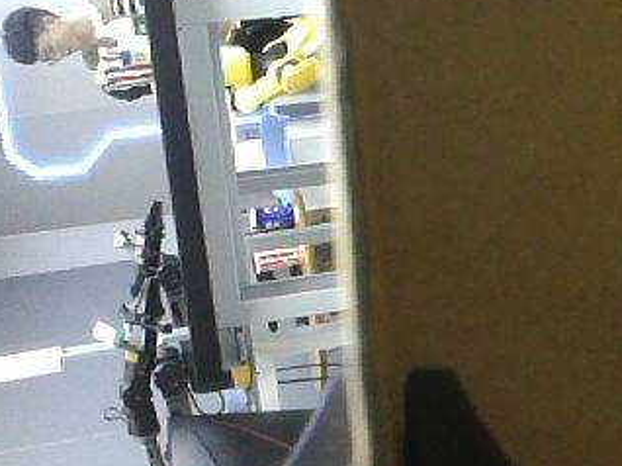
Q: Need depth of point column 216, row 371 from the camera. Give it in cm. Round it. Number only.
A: 210
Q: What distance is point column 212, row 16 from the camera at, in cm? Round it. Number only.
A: 194
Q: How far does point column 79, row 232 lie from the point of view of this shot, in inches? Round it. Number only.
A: 265
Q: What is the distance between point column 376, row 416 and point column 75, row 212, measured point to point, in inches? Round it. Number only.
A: 268
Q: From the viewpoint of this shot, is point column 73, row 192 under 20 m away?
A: yes
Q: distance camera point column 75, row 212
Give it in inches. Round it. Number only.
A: 264
